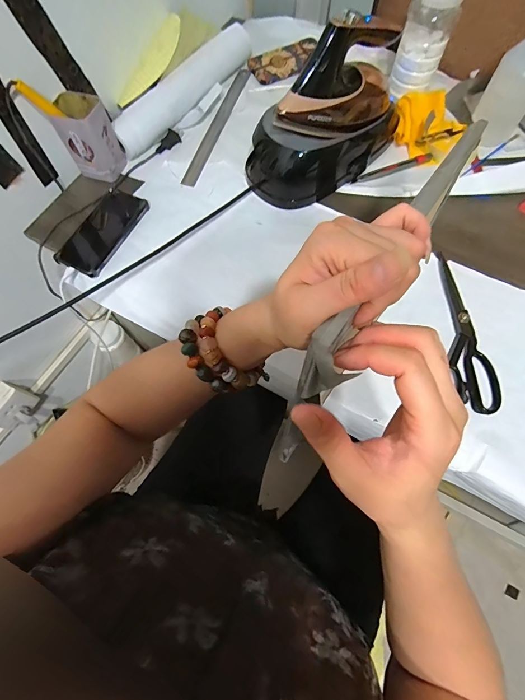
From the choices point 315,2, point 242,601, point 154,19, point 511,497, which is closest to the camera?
point 242,601

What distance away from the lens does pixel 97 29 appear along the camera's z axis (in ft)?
1.898

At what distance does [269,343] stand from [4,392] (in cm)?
72.8

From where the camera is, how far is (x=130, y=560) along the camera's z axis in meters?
0.249

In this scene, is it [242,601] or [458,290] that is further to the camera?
[458,290]

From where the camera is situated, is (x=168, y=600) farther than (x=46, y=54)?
No

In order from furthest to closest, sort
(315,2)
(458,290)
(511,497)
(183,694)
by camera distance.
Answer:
(315,2)
(458,290)
(511,497)
(183,694)

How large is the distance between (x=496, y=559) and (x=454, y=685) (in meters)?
0.983

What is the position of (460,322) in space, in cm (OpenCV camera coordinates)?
(28.4, -3.9, 50.6)

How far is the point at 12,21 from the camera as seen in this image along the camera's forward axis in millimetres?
472

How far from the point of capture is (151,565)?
252 millimetres

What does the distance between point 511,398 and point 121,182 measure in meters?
0.713

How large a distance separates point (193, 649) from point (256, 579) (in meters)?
0.073

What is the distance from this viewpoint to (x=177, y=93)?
25.88 inches

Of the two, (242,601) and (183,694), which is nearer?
(183,694)

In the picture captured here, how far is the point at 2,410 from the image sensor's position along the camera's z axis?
729mm

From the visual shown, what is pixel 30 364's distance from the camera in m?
0.785

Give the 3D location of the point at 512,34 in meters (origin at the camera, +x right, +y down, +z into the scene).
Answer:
(0.442, -0.558, 0.624)

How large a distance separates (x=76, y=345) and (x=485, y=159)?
3.103ft

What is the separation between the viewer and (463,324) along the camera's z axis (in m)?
0.506

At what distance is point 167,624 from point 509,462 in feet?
1.422

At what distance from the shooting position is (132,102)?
2.087 feet

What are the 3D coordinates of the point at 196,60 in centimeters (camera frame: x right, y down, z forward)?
(-12.2, -53.9, 65.7)
